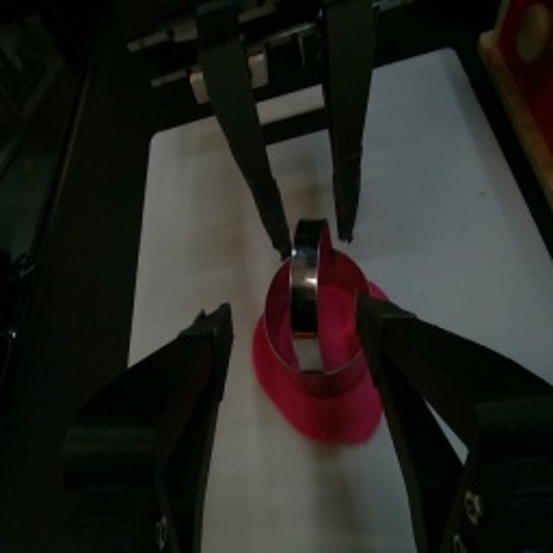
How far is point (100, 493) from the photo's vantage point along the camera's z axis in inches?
2.76

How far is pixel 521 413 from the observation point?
0.071 meters

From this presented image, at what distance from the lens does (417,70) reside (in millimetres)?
296

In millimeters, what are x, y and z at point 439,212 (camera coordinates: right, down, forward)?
(116, -34, 238)

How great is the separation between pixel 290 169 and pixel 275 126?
4.4cm

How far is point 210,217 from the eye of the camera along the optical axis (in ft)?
0.912

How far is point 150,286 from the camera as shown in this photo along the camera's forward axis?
0.862 feet

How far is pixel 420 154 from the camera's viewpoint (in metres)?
0.261

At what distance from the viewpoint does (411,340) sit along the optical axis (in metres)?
0.099

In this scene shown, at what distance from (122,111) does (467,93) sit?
33.7cm

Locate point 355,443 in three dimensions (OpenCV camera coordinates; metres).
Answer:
(0.045, 0.071, 0.190)

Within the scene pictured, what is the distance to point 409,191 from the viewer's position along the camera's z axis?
250mm

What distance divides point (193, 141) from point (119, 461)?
0.282 metres

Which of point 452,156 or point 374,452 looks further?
point 452,156

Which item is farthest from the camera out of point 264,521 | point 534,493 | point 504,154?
point 504,154

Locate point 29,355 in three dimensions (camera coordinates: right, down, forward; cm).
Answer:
(-19.2, 4.6, 26.1)

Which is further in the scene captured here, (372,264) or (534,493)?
(372,264)

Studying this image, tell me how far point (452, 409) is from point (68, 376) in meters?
0.258

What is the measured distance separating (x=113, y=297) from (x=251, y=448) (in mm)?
147

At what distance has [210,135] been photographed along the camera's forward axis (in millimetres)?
318

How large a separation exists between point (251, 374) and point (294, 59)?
244 millimetres

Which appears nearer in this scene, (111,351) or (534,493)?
(534,493)

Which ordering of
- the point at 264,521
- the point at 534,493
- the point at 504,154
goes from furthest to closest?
the point at 504,154 → the point at 264,521 → the point at 534,493
